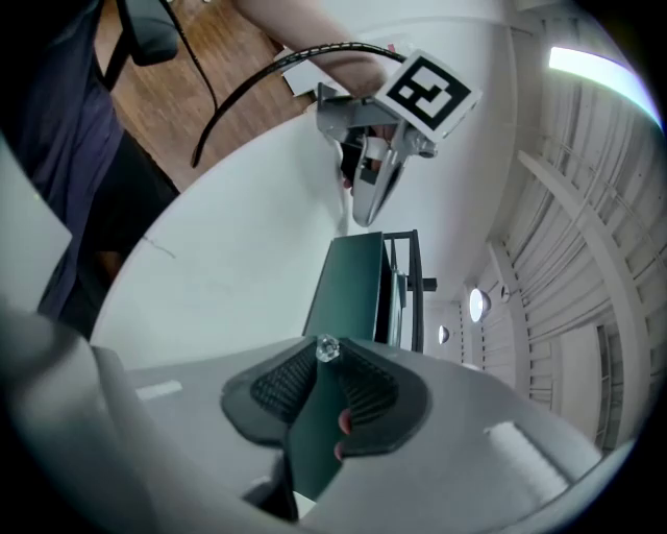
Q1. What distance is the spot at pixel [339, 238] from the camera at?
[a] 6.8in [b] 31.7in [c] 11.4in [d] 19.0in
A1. [a]

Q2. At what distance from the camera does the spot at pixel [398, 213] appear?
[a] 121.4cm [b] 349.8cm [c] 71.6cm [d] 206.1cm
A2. [d]

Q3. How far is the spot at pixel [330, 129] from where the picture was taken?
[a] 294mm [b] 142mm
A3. [b]

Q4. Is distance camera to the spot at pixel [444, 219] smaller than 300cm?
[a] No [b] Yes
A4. [b]

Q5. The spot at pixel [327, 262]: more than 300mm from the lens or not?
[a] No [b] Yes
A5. [a]

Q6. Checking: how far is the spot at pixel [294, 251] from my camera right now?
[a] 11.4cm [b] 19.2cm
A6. [a]

